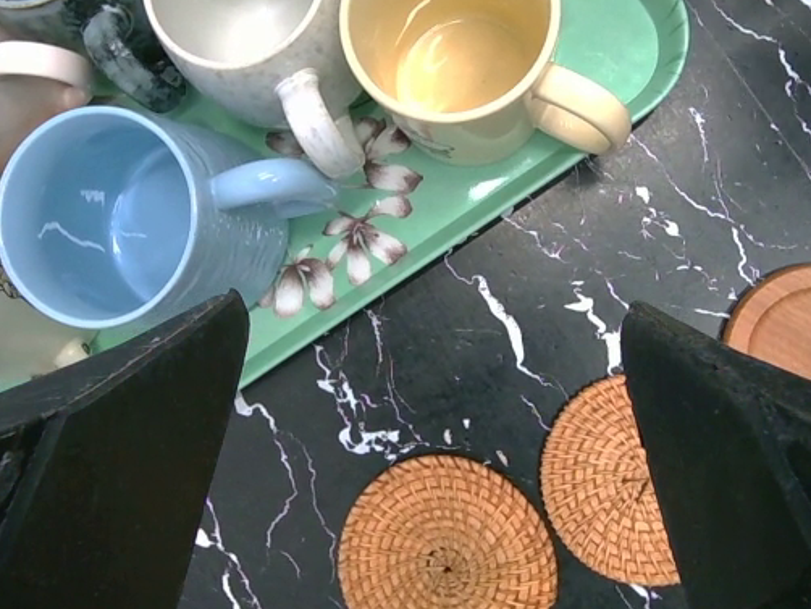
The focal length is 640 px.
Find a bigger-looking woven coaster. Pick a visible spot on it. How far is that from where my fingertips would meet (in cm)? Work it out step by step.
Where the fingertips would meet: at (429, 315), depth ≈ 14.9 cm
Bigger-looking woven coaster: at (443, 538), depth ≈ 30.8 cm
Forward = object depth − fingertip depth = 30.8 − 14.9 = 15.9 cm
Right of the fingertips ≈ 0.5 cm
Down from the fingertips ≈ 13.0 cm
Distance = √(forward² + right² + down²) = √(15.9² + 0.5² + 13.0²) = 20.5 cm
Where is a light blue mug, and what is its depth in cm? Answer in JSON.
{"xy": [131, 215], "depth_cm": 33.3}
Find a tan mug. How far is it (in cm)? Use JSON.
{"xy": [451, 4], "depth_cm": 29.4}
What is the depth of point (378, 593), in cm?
31.1
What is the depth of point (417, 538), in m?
0.310
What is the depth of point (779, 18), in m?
0.306
